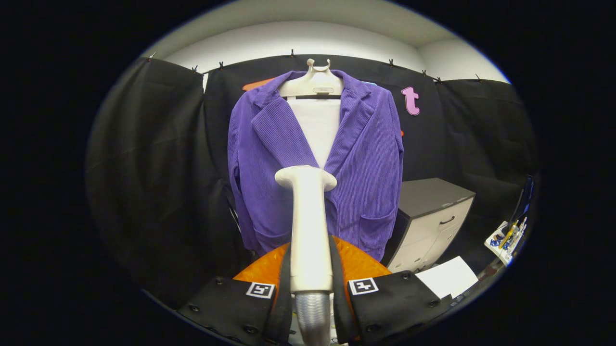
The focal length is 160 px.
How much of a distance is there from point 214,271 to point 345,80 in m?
1.426

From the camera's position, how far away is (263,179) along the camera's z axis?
330 mm

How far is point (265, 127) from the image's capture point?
298 millimetres

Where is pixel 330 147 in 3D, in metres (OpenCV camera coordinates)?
(0.041, -0.083, 0.345)

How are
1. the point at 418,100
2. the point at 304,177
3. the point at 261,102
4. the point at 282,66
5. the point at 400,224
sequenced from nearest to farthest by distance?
the point at 304,177 → the point at 261,102 → the point at 400,224 → the point at 282,66 → the point at 418,100

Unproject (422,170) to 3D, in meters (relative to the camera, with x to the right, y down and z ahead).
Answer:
(0.941, -0.091, 1.112)

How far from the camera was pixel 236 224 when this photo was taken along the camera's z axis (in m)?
1.086

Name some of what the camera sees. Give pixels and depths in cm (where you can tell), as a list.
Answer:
- cabinet (432,216): 43.8 cm
- steamer (308,225): 12.0 cm
- hanger (315,82)
- jacket (366,159): 35.5 cm

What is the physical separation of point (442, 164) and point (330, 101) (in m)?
1.387

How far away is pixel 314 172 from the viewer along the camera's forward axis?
6.85 inches

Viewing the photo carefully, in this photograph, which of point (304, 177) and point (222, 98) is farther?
point (222, 98)

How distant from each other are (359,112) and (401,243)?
51.2 cm

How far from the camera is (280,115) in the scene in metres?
0.307

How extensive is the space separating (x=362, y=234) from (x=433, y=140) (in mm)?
1280

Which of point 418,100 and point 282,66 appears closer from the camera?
point 282,66

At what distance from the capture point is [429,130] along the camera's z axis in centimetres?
102.8

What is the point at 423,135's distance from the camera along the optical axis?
3.416 ft

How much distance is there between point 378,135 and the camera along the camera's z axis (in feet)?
1.153
